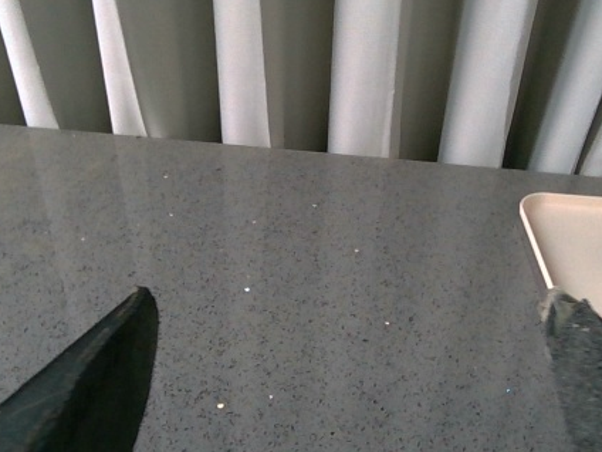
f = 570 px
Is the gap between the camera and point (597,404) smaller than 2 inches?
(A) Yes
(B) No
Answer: B
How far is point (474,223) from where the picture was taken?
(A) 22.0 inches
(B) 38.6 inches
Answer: A
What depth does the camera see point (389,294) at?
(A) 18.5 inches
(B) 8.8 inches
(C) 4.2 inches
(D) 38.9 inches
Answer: A
